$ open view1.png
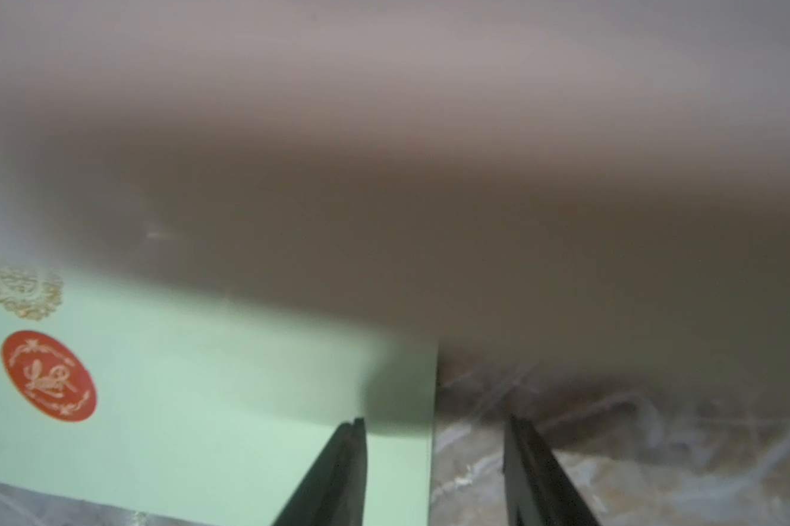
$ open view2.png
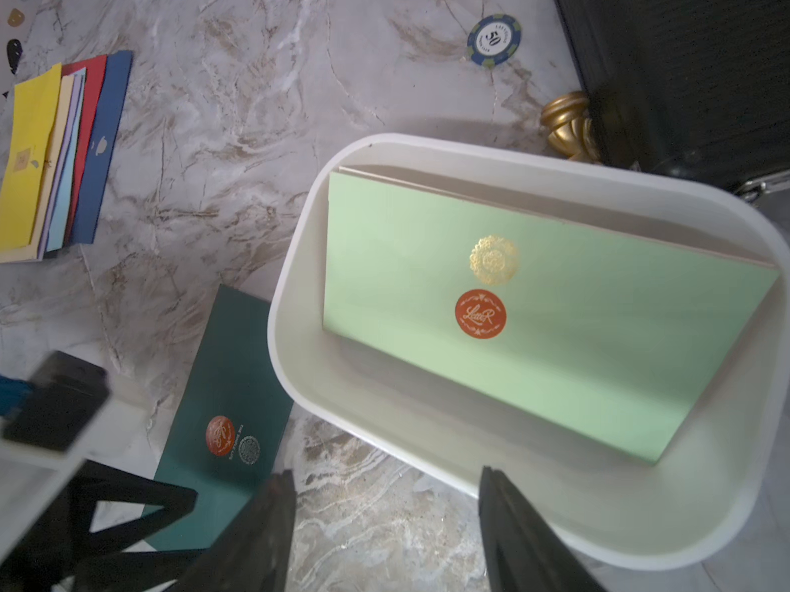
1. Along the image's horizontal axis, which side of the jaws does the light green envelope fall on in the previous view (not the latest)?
left
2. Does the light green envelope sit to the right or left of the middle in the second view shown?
right
